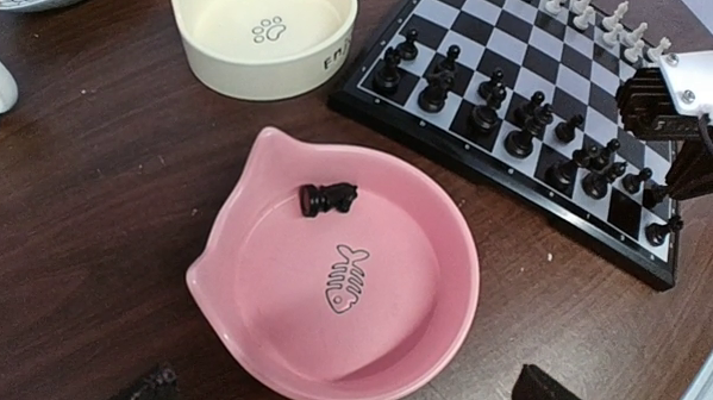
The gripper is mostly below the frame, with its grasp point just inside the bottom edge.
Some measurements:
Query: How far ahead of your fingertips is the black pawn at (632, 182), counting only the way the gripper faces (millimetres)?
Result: ~157 millimetres
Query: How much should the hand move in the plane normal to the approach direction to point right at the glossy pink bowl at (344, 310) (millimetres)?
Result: Left by 2 millimetres / down by 52 millimetres
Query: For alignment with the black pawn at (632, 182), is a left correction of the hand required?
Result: No
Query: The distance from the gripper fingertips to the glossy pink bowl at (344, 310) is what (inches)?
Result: ~4.1 inches
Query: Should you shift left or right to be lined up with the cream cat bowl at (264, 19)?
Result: Left
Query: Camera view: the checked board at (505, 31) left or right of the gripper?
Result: Right
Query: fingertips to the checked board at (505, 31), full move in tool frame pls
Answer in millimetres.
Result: Right by 131 millimetres / up by 80 millimetres / forward by 263 millimetres
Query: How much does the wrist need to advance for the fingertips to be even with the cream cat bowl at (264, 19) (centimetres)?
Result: ~24.5 centimetres
